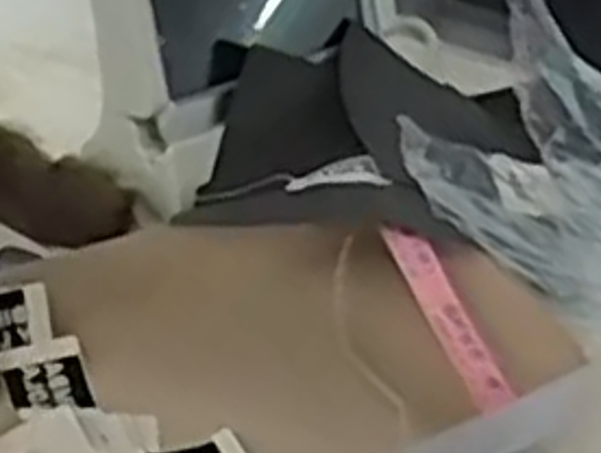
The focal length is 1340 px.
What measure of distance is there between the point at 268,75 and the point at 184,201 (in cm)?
7.3

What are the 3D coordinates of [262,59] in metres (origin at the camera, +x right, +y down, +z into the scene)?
(-0.018, -0.079, 0.646)

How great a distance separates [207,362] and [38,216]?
0.428ft

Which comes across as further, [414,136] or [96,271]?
[414,136]

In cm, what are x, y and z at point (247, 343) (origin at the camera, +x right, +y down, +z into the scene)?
(-2.3, 4.9, 56.7)

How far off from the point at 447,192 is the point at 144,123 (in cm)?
15.0

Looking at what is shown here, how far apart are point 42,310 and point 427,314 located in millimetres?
164

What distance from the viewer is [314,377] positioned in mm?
552

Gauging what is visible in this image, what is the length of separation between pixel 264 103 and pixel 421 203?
0.316ft

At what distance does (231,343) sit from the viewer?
0.57 meters

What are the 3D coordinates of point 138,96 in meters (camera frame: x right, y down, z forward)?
(-0.077, -0.061, 0.640)

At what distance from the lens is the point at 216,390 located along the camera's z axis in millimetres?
555

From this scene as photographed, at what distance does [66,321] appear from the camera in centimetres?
55.9

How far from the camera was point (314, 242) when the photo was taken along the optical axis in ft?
1.97

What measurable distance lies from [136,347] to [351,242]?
108mm

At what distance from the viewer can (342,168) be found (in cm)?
61.3

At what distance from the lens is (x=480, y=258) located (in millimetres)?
577

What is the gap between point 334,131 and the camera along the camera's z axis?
2.086ft

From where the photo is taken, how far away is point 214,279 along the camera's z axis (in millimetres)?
578
